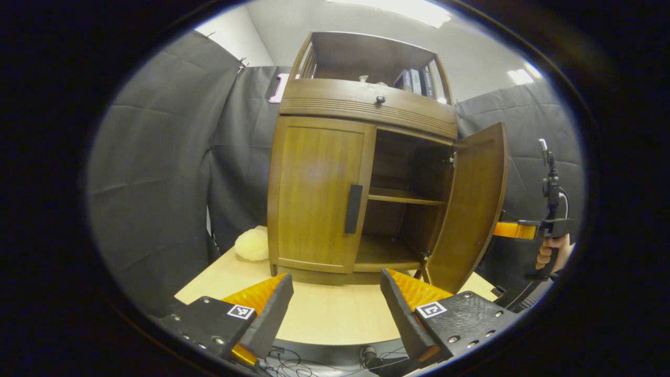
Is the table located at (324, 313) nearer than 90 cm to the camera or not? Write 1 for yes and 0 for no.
1
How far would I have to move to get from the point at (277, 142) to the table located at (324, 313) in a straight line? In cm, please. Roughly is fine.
66 cm
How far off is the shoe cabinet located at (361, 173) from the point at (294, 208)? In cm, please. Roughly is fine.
22 cm
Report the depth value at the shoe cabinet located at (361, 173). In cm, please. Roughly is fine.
46 cm
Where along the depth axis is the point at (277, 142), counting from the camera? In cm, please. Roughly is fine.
44 cm
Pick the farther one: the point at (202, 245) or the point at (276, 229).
The point at (202, 245)
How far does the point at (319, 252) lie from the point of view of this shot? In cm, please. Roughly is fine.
51 cm
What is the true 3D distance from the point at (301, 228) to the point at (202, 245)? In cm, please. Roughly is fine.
94 cm
